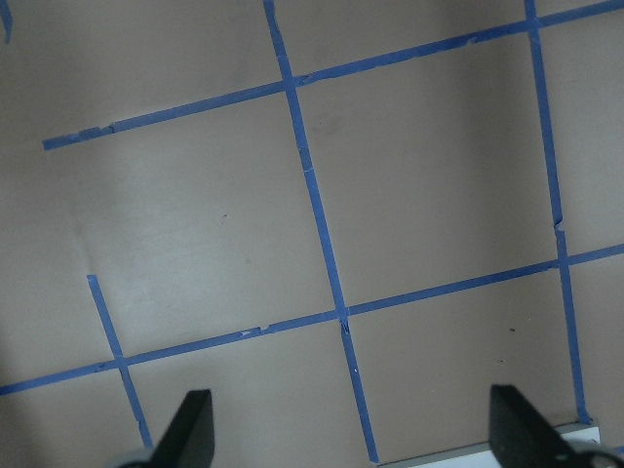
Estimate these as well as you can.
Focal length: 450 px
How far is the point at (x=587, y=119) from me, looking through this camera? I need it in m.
approx. 0.444 metres

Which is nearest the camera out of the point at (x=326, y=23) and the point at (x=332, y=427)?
the point at (x=326, y=23)

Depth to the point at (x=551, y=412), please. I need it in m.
approx. 0.508 metres

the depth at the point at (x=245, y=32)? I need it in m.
approx. 0.426 metres

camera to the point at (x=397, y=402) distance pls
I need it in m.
approx. 0.503 metres

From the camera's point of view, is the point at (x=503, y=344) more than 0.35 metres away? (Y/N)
Y

